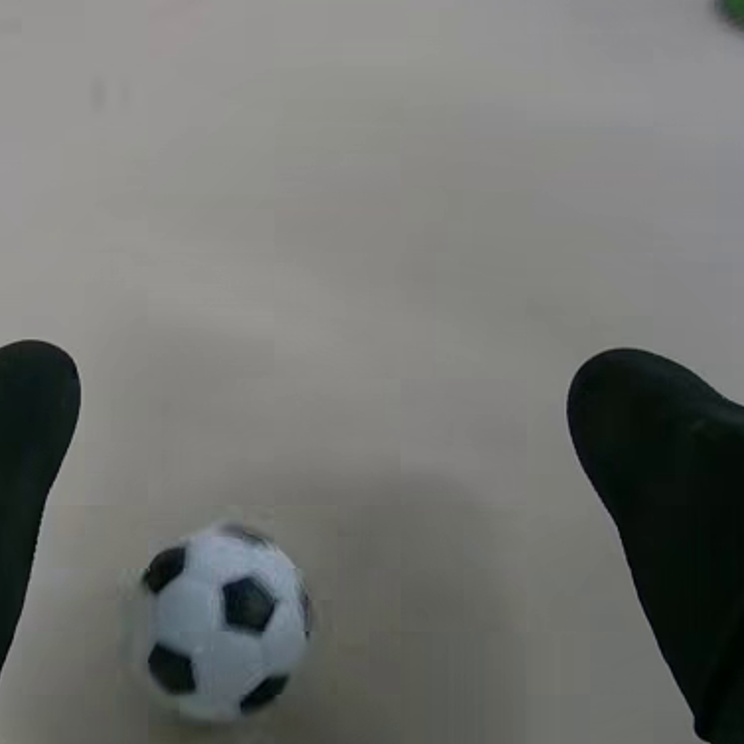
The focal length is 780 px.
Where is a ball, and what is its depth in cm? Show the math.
Location: (225, 624)
Edges: (137, 668), (305, 580)
Size in the image = √((305 − 137)² + (668 − 580)²) = 190 px
True size ≈ 2.3 cm
Distance from the camera = focal length × true size / size in the image = 780 × 2.3 / 190 = 9.4 cm
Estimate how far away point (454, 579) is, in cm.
10.9
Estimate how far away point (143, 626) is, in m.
0.096
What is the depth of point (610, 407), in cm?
9.5
